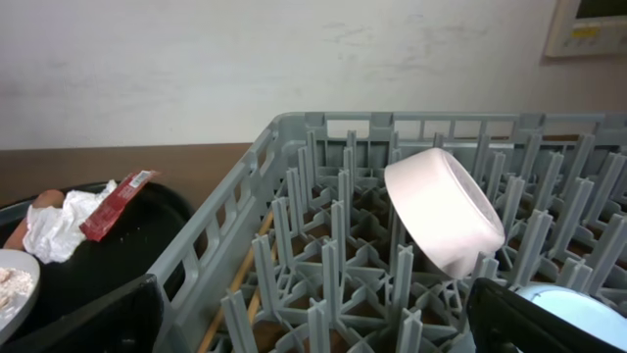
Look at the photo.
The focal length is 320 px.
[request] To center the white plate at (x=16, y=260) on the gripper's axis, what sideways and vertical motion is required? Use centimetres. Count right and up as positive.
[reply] -32.5, -15.7
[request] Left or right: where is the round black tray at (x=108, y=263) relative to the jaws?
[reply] left
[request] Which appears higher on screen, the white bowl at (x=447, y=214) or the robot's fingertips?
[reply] the white bowl at (x=447, y=214)
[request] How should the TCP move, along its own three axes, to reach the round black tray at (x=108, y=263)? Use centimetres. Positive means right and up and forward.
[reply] -23.2, -16.9, 21.1
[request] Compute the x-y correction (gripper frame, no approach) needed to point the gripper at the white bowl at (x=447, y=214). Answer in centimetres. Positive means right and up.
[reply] 10.4, -5.7
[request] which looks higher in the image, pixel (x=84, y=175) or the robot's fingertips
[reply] pixel (x=84, y=175)
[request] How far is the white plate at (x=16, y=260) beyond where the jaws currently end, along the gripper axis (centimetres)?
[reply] 20.2
